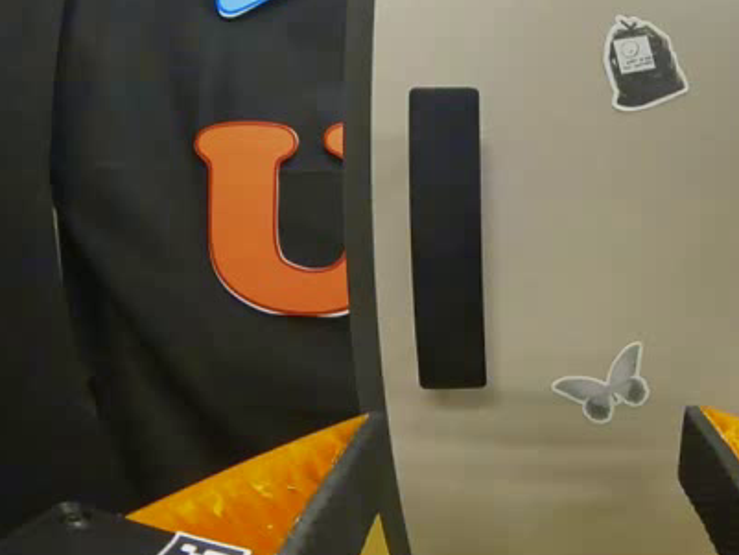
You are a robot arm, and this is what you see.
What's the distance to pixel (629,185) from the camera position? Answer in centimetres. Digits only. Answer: 26.8
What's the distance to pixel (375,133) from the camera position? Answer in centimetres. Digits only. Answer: 28.3
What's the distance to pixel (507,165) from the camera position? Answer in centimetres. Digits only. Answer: 27.6
